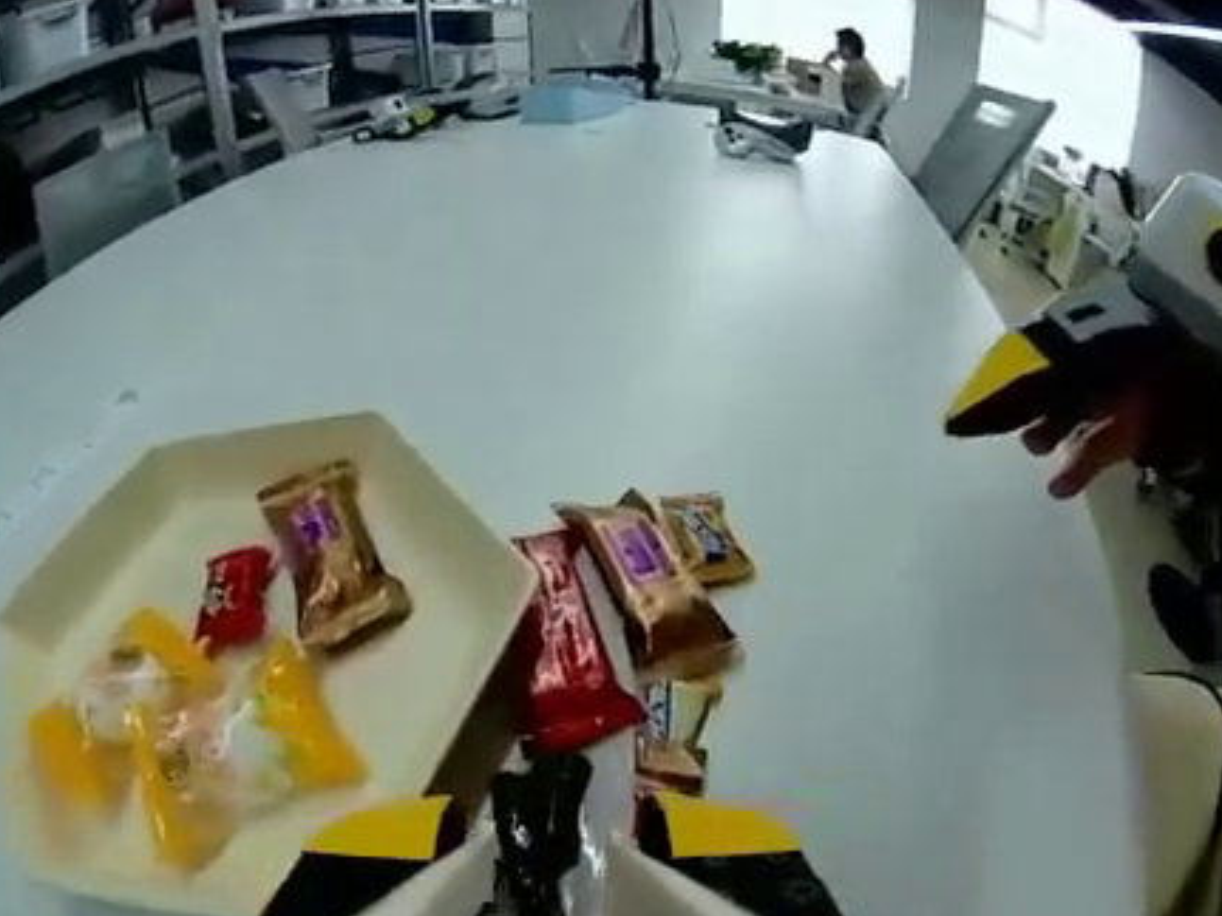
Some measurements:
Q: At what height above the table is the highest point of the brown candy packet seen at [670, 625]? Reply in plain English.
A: Its top is 0.7 in up.
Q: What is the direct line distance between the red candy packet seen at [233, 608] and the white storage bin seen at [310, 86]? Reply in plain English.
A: The distance is about 117.1 in.
